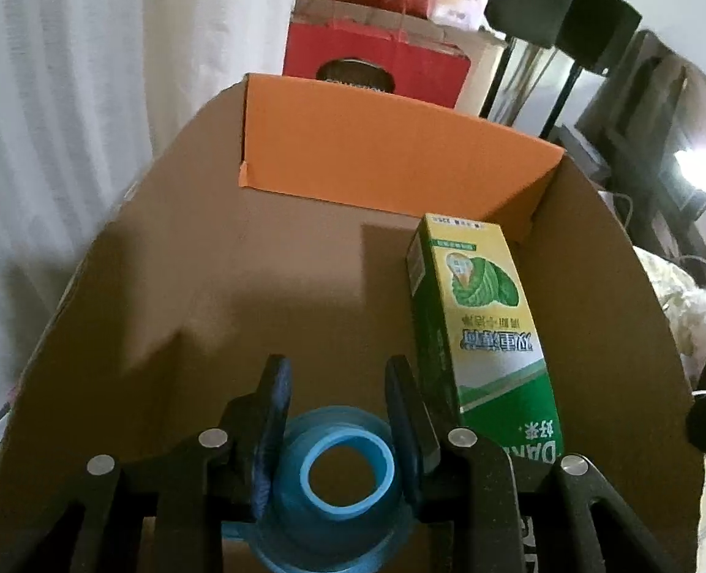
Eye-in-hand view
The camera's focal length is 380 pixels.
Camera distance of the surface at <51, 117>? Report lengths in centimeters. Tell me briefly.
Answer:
It's about 19.1cm away.
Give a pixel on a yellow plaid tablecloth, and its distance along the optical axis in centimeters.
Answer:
I can't answer that: there isn't a yellow plaid tablecloth in the photo.
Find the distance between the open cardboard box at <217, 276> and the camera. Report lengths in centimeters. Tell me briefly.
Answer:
About 22.3cm.
